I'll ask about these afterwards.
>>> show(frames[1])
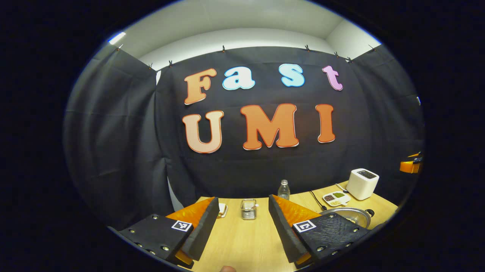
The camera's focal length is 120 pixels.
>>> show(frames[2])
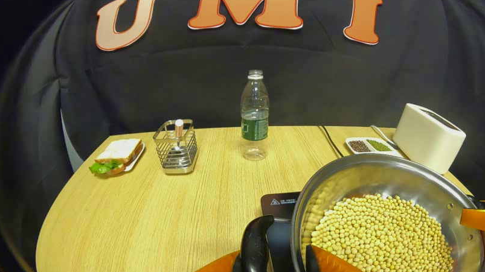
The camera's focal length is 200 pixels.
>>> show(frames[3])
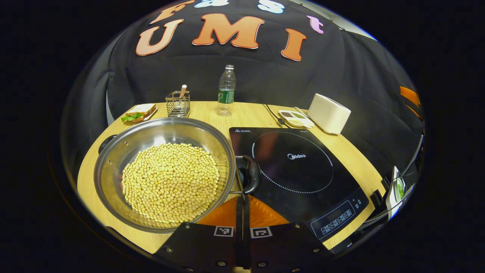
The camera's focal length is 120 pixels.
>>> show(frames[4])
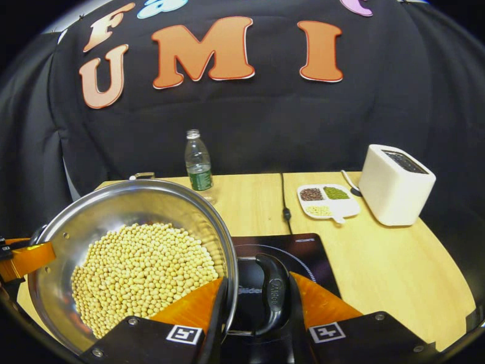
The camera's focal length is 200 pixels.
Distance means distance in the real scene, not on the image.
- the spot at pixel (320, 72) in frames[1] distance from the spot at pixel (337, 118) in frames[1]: 16.9 inches
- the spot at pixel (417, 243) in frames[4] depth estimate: 12.8 inches
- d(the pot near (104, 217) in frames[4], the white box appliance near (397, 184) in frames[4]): 22.1 inches
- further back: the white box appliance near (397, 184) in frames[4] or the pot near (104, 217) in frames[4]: the white box appliance
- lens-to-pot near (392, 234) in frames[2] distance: 5.6 inches
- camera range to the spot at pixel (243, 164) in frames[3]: 8.2 inches
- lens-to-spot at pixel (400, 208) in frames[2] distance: 6.8 inches
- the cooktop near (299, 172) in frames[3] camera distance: 7.8 inches
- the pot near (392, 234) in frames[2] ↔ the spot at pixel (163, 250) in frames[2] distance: 12.7 inches
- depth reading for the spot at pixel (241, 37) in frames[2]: 21.5 inches
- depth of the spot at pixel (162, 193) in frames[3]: 5.8 inches
